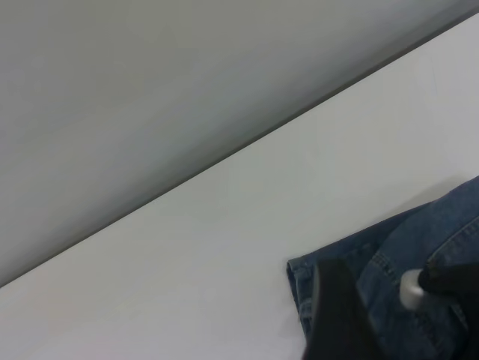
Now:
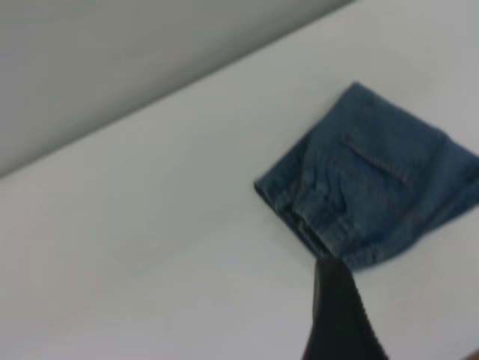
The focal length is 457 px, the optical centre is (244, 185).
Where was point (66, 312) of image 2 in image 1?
out of view
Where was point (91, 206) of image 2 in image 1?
out of view
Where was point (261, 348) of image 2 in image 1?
out of view
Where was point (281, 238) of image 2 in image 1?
out of view
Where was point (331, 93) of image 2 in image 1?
[397, 197]
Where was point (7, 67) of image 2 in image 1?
out of view
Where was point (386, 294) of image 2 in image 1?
out of view
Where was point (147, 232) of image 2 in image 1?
out of view
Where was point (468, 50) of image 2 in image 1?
out of view
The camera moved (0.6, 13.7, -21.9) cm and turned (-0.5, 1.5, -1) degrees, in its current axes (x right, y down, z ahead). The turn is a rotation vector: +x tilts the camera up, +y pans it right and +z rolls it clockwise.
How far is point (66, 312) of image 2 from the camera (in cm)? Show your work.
Match in image 1: out of view, so can't triangulate
Depth by eye ≈ 57.3 cm
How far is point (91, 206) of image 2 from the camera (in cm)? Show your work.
Match in image 1: out of view, so can't triangulate
Depth by eye ≈ 62.9 cm
